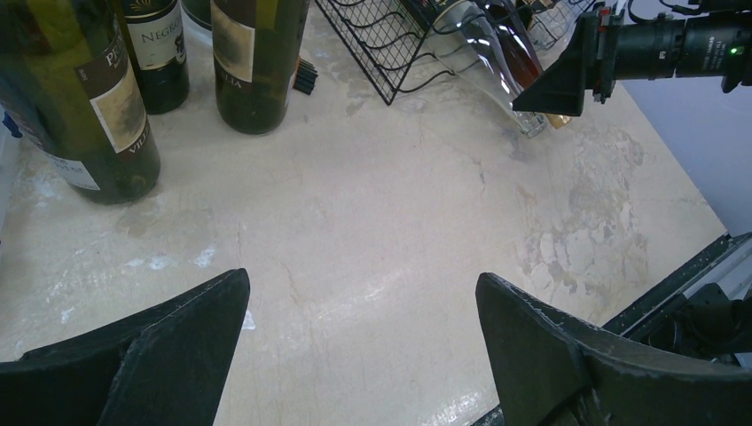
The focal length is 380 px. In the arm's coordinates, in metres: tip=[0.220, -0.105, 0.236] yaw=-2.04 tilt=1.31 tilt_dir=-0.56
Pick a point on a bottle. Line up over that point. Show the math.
Bottle: at (71, 102)
Going straight down, the gripper lands at: (289, 349)
Gap right in the picture ≈ -0.155 m
Gap up in the picture ≈ 0.110 m
Picture right, in the arm's axes = (cos(yaw), sin(yaw)) = (cos(-2.04), sin(-2.04)) = (-0.452, -0.892)
Picture up, in the arm's axes = (-sin(yaw), cos(yaw)) = (0.892, -0.452)
Move = gap right × picture right + gap up × picture up = -0.155 × (-0.452, -0.892) + 0.110 × (0.892, -0.452) = (0.168, 0.089) m
New position = tip + move = (0.220, -0.105) + (0.168, 0.089) = (0.388, -0.016) m
Length of the move = √(0.168² + 0.089²) = 0.190 m
Lined up before moving (within 0.02 m)? 0.190 ≥ 0.02, so no
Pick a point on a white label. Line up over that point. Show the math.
White label: at (155, 35)
Going straight down, the gripper lands at: (289, 349)
Gap right in the picture ≈ -0.144 m
Gap up in the picture ≈ 0.218 m
Picture right, in the arm's axes = (cos(yaw), sin(yaw)) = (cos(-2.04), sin(-2.04)) = (-0.452, -0.892)
Picture up, in the arm's axes = (-sin(yaw), cos(yaw)) = (0.892, -0.452)
Move = gap right × picture right + gap up × picture up = -0.144 × (-0.452, -0.892) + 0.218 × (0.892, -0.452) = (0.260, 0.030) m
New position = tip + move = (0.220, -0.105) + (0.260, 0.030) = (0.480, -0.075) m
Length of the move = √(0.260² + 0.030²) = 0.262 m
Lined up before moving (within 0.02 m)? 0.262 ≥ 0.02, so no
